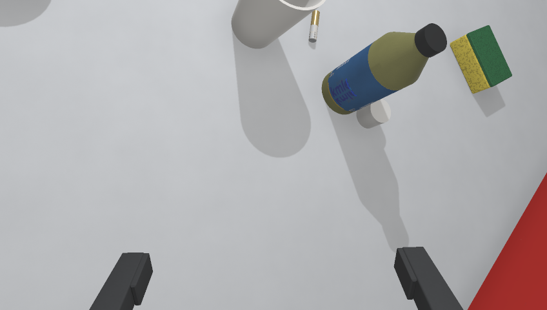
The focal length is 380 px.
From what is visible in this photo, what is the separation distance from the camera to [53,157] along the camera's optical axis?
0.35m

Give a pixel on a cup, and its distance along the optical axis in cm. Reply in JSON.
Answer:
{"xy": [268, 19], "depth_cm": 39.3}

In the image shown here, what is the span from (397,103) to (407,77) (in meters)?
0.16

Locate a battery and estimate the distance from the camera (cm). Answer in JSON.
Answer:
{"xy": [314, 26], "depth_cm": 50.1}

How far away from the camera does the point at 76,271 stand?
0.34 metres

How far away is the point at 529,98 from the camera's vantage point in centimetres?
69.7

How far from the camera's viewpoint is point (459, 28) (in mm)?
649

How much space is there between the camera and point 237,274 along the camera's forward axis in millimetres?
405

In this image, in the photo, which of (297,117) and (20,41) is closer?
(20,41)

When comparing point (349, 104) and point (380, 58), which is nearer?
point (380, 58)

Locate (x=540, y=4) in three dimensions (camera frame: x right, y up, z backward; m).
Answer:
(0.554, 0.312, -0.780)

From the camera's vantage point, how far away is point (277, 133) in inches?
18.03

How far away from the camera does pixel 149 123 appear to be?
1.298 ft

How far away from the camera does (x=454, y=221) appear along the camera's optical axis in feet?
1.82

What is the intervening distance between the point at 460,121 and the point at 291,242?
1.184ft

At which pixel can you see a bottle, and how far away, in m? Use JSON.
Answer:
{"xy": [382, 68], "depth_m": 0.399}

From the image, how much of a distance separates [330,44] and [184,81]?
0.710ft

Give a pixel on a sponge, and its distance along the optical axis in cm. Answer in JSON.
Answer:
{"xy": [480, 59], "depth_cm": 59.5}

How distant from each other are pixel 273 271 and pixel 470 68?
1.517 feet

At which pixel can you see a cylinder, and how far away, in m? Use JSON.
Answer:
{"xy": [374, 114], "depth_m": 0.490}

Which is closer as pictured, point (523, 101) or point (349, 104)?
point (349, 104)

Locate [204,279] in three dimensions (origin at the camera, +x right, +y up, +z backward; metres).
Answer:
(-0.071, -0.128, -0.389)
